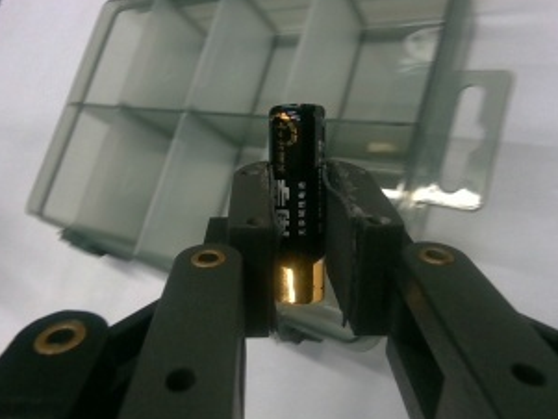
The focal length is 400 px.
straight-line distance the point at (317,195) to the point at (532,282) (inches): 3.2
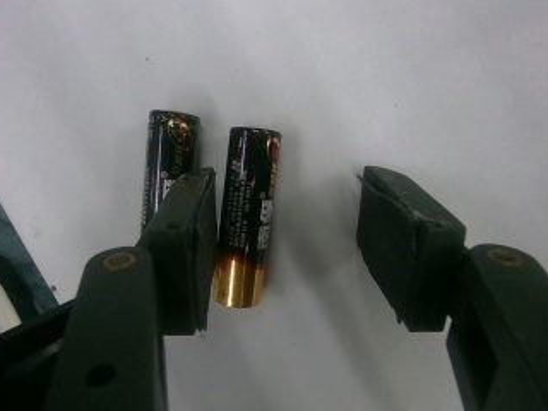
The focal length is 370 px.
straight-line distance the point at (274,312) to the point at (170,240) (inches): 2.2
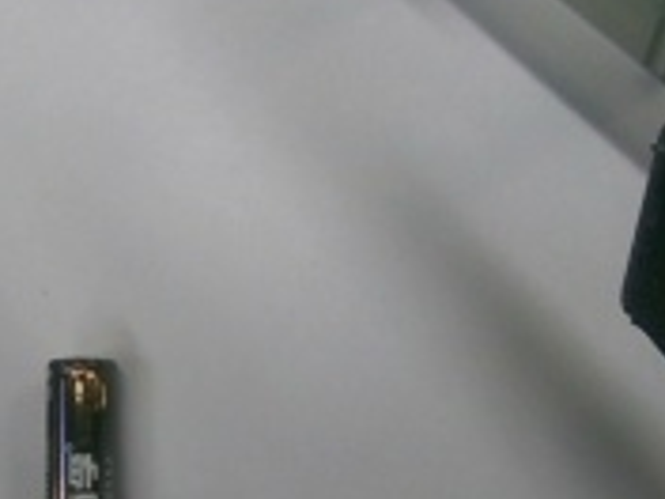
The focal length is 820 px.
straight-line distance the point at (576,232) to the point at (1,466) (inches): 4.9
